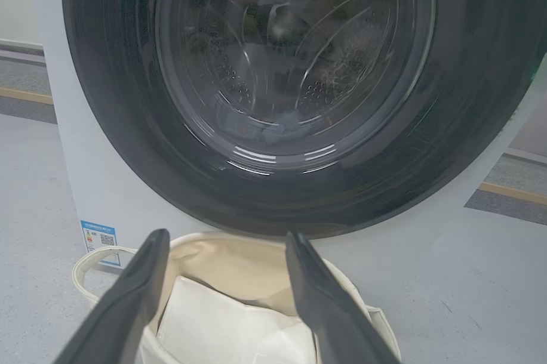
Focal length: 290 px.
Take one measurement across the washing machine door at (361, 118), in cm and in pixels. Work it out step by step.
True size ≈ 46.0 cm
Edge pixels: (96, 118), (508, 118)
Apparent size = 508 − 96 = 412 px
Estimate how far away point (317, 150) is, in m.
0.413
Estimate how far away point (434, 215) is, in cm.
41.9
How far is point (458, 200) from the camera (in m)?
0.402
